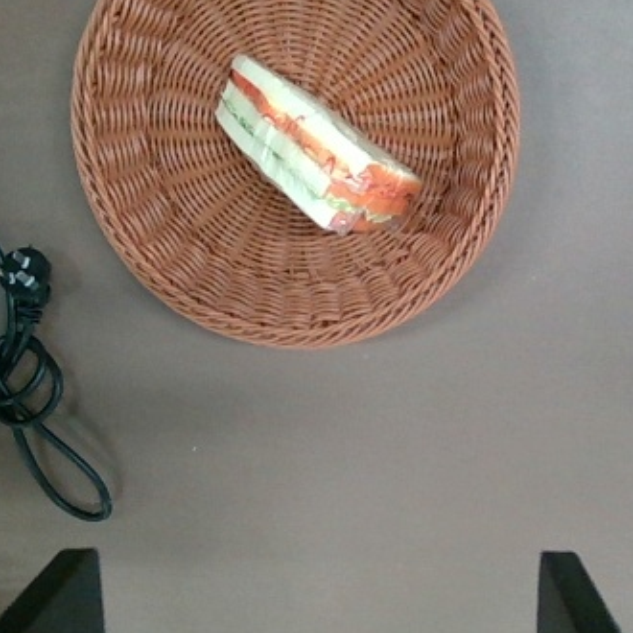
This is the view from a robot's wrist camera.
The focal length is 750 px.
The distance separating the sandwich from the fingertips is 31.7 cm.
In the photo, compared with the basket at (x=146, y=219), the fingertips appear lower.
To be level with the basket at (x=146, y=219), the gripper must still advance 37.7 cm.
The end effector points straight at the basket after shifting 15.1 cm left and 6.5 cm up.
